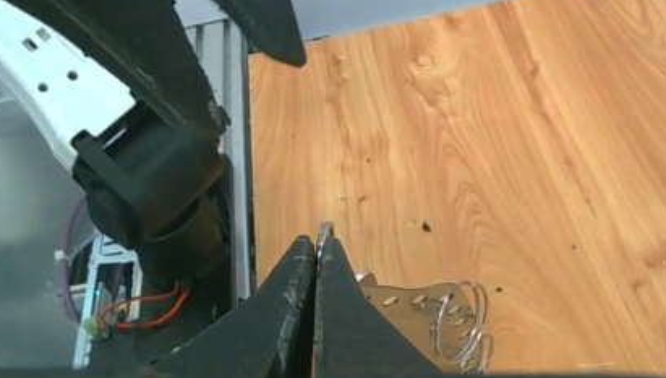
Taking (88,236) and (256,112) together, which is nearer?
(88,236)

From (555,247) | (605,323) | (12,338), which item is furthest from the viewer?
(12,338)

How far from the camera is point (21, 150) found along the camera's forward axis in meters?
0.67

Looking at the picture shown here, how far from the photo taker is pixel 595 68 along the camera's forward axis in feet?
1.94

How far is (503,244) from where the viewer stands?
497 millimetres

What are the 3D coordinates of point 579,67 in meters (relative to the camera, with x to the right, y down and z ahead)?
(0.215, -0.106, 0.598)

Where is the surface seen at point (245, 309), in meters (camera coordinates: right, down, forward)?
(-0.013, 0.017, 0.103)

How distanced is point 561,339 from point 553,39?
302mm

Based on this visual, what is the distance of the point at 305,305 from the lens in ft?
0.35

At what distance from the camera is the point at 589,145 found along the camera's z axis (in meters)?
0.54

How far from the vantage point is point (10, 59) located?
40.3 cm

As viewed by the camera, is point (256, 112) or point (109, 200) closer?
point (109, 200)

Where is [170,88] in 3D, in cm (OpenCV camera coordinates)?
(-3.6, -2.2, 15.5)

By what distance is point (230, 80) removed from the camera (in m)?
0.68

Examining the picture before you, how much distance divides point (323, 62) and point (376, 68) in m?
0.06

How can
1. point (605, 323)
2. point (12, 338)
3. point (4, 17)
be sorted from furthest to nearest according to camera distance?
1. point (12, 338)
2. point (605, 323)
3. point (4, 17)

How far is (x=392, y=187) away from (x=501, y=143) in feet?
0.31

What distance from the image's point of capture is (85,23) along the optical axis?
0.483ft

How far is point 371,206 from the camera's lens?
1.778 feet

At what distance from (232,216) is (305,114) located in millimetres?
124

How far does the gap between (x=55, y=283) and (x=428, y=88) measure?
34.9 cm

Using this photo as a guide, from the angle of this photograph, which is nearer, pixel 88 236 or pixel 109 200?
pixel 109 200

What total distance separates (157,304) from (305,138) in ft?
0.62
